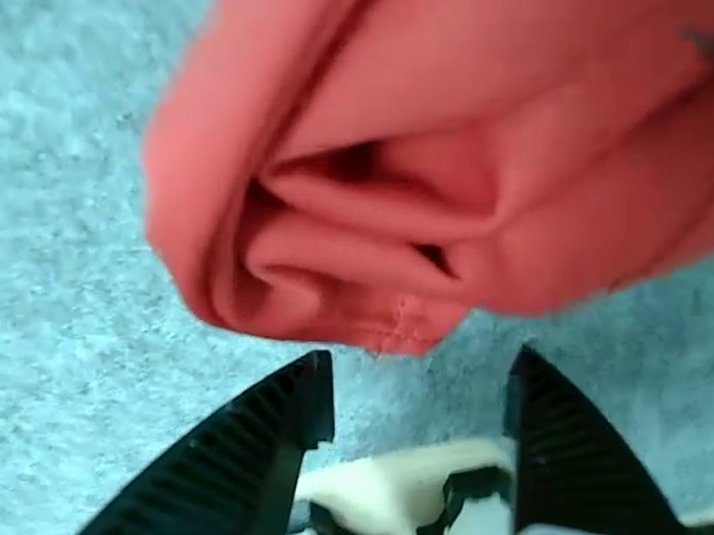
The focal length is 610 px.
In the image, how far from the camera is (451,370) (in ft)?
0.486

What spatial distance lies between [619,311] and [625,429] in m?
0.041

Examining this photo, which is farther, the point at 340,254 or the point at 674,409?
the point at 674,409

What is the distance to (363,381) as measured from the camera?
0.149m

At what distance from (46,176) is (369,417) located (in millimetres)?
92

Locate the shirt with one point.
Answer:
[479, 131]

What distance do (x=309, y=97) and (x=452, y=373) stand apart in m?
0.093

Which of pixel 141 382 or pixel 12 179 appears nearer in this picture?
pixel 12 179

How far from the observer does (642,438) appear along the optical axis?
0.164m

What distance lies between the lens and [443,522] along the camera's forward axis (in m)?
0.182

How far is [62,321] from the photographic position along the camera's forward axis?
0.440 ft

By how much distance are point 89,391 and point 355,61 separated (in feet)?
0.369

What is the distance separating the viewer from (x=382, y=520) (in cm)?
18.9

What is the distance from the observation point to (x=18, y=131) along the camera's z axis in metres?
0.111

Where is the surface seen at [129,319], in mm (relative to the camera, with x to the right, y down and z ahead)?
(-50, 11, 135)

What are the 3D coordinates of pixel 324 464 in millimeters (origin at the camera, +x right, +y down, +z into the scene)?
(-9, 53, 165)

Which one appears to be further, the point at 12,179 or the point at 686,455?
the point at 686,455

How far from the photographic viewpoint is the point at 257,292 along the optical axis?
0.307ft
